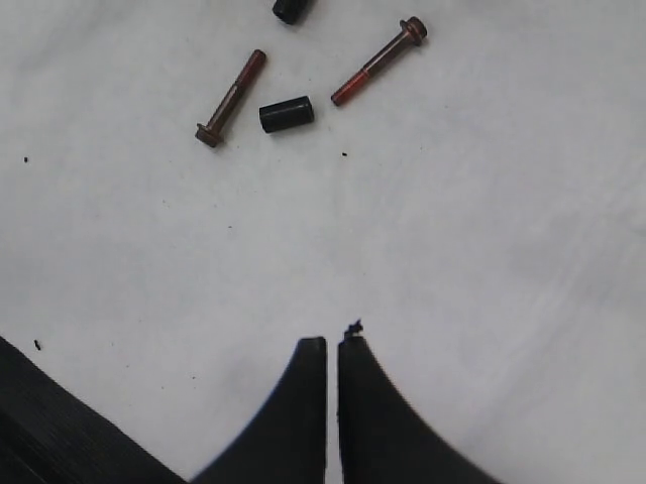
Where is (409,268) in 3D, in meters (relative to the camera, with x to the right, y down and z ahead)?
(0.053, 0.032, 0.328)

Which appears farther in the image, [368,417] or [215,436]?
[215,436]

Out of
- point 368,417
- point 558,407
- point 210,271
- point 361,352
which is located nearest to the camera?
point 368,417

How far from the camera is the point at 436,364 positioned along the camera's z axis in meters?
0.323

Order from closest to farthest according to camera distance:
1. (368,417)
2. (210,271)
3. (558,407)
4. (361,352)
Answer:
(368,417), (361,352), (558,407), (210,271)

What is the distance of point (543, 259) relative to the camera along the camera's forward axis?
0.315 m

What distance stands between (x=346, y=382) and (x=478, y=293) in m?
0.242

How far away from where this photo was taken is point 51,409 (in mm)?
363

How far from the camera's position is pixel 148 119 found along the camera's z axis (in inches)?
14.23

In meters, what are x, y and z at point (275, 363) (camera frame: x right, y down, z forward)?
(-0.037, 0.097, 0.340)

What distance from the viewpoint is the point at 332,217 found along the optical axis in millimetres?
338

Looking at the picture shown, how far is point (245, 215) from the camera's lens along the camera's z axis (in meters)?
0.347

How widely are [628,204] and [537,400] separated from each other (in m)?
0.134

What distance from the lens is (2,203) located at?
0.378 metres

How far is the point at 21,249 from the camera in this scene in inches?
14.70

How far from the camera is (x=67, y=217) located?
36.8cm

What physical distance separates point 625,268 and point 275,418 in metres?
0.295

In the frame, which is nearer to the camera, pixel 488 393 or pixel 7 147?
pixel 488 393

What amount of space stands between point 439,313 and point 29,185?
0.312 metres

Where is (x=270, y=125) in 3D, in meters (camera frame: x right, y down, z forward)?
(-0.039, -0.064, 0.332)

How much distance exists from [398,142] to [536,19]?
0.385 ft

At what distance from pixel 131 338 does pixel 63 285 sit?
6.6 centimetres
